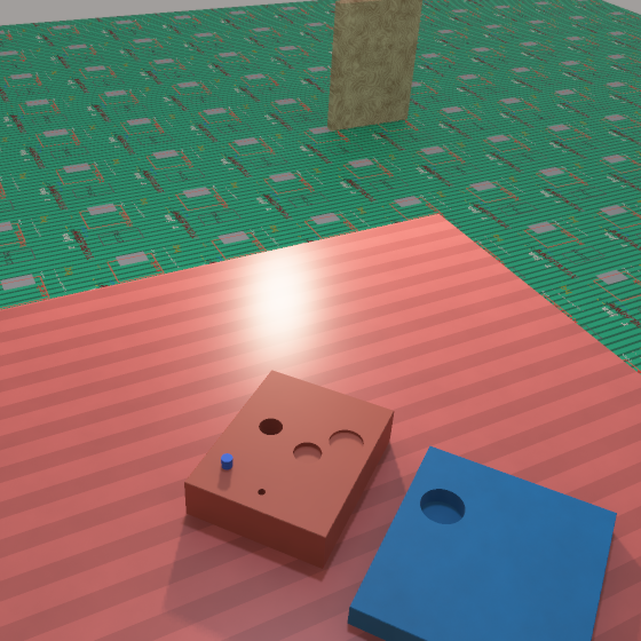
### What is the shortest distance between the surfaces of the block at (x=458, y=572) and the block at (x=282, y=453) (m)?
0.035 metres

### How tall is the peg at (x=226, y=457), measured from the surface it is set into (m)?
0.009 metres

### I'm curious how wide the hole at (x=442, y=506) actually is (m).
0.037 metres

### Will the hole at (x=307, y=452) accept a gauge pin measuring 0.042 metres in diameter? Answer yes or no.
no

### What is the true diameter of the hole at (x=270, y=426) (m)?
0.020 metres

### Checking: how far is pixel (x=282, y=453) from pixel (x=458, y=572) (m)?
0.167 metres

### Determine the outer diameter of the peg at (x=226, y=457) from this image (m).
0.009 metres

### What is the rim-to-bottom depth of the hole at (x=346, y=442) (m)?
0.003 metres

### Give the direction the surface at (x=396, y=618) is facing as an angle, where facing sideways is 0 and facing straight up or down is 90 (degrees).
90 degrees

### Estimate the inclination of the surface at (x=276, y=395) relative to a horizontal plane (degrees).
0 degrees

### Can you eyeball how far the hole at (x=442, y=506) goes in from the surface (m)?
0.015 metres

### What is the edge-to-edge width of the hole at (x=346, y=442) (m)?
0.029 metres

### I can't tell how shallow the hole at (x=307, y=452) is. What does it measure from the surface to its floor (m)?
0.005 metres

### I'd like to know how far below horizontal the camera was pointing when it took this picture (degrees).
36 degrees

